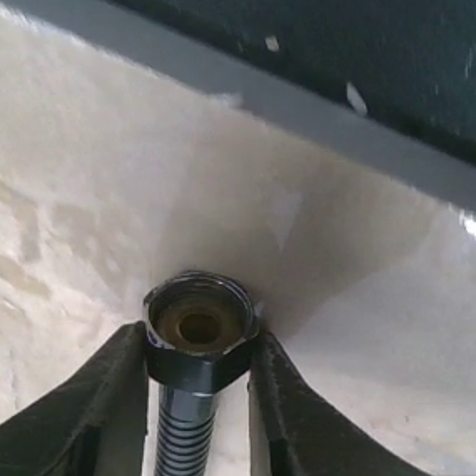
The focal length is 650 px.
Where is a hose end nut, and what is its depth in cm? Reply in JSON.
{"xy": [201, 319], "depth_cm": 13.9}
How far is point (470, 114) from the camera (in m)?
0.11
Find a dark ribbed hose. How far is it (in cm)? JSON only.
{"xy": [186, 416], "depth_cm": 15.1}
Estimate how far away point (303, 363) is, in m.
0.15
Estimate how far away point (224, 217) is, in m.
0.13
